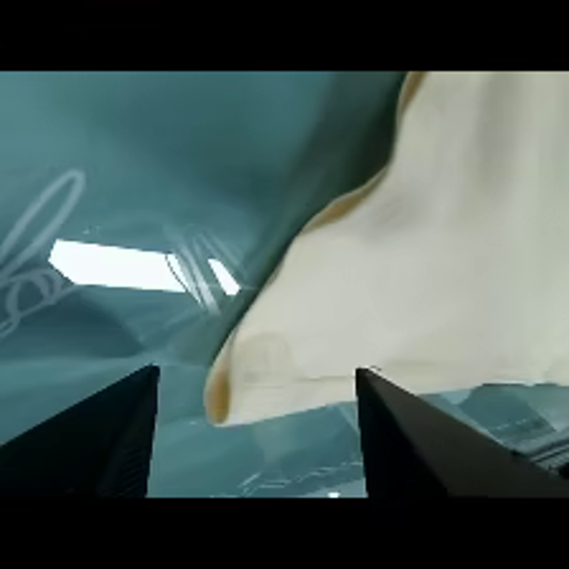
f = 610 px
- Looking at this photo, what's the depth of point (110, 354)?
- 17.7cm
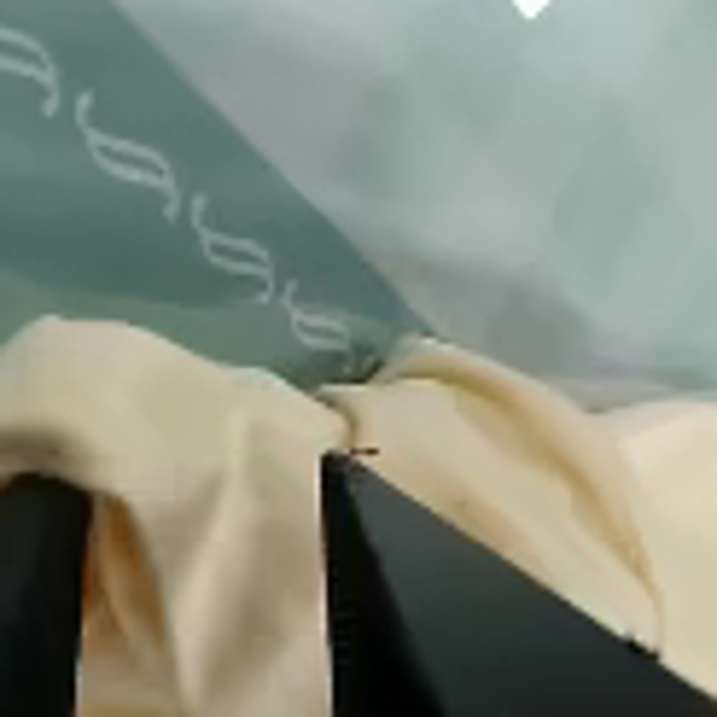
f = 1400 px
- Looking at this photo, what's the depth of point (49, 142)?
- 23.7cm
